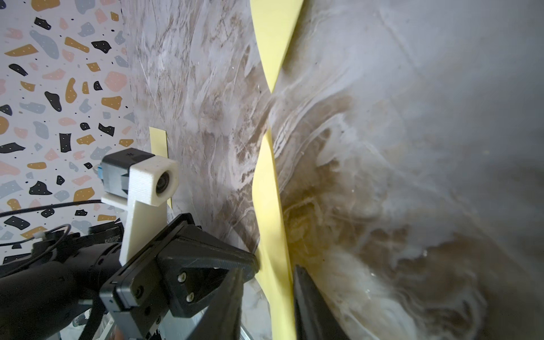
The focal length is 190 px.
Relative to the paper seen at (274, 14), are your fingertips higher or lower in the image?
Lower.

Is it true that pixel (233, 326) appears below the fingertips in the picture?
Yes.

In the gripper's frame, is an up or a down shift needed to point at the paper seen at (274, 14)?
Up.

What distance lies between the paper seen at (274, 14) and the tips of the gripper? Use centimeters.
About 13.2 cm.

